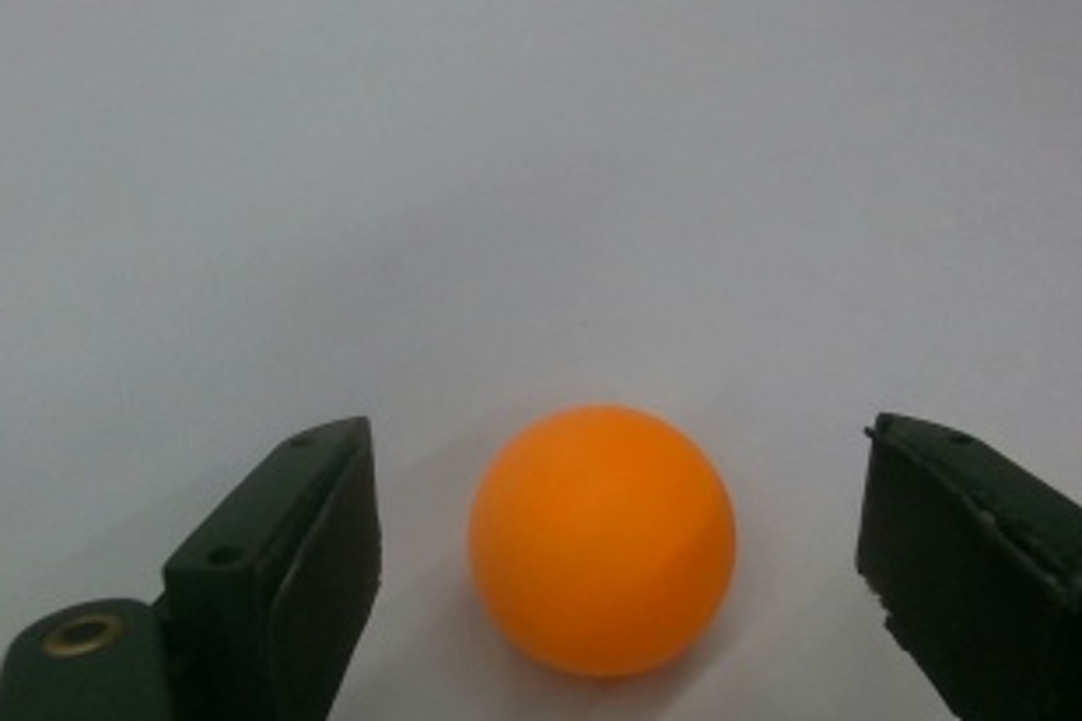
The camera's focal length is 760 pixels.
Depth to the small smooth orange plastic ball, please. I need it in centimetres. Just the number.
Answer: 10.1
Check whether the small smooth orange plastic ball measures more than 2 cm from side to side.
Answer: yes
